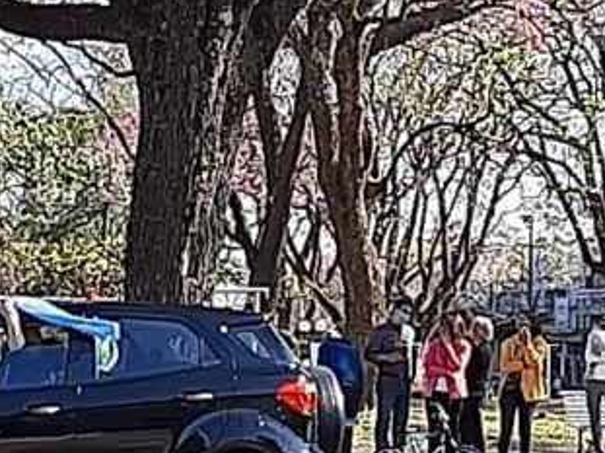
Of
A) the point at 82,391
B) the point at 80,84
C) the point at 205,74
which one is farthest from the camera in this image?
the point at 80,84

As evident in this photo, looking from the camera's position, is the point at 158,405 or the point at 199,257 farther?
the point at 199,257

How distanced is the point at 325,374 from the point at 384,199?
94.4 ft

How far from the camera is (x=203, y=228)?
19.3 metres

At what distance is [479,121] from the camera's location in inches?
1904

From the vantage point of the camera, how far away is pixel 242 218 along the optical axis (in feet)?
155

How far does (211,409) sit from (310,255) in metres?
38.0

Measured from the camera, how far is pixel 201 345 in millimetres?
15187

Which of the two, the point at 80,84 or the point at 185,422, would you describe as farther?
the point at 80,84

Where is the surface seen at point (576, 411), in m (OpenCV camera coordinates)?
(3.63, 2.45, 31.31)

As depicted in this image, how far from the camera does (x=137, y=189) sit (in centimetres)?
1952

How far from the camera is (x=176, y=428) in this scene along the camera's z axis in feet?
48.9

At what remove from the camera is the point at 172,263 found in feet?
63.3

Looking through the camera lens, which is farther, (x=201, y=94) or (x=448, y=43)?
(x=448, y=43)

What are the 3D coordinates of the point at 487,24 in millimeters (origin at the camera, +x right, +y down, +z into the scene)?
(2894, -3166, 37240)

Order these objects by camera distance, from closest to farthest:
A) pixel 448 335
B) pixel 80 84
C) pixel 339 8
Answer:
pixel 448 335, pixel 339 8, pixel 80 84

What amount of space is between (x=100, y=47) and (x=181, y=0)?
1820 centimetres

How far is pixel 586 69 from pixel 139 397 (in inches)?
1410

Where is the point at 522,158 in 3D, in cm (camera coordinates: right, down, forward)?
(491, -152, 5297)

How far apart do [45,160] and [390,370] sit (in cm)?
1482

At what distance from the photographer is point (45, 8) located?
19.6 m

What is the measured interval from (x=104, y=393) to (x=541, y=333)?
37.4 feet

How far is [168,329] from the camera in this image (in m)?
15.2
